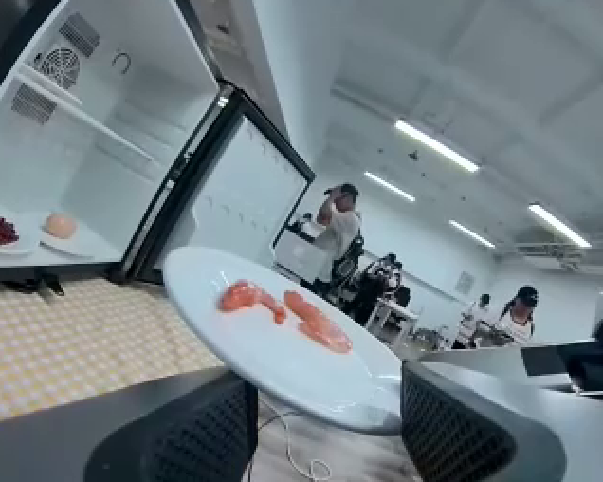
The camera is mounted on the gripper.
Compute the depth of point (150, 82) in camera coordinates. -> ~1.8 ft
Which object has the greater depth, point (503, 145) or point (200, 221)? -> point (503, 145)
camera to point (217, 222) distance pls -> ~2.3 ft
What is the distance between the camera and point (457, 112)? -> ~11.5 ft
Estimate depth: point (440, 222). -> ~20.0 ft
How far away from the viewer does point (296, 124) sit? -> ~12.3 ft
